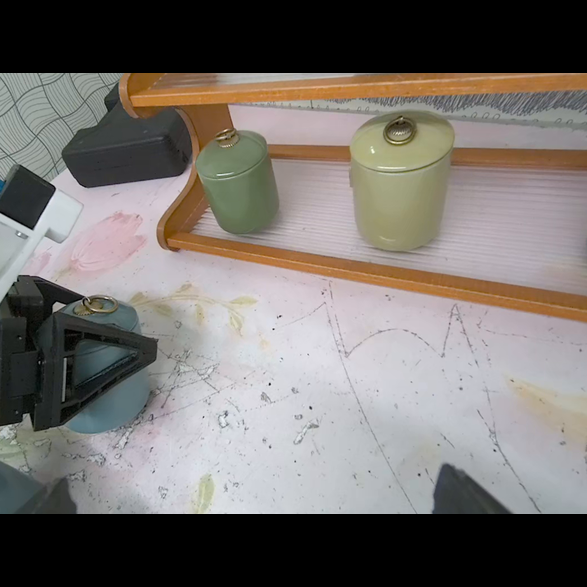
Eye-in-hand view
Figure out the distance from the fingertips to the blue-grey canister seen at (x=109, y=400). About 22.8 cm.
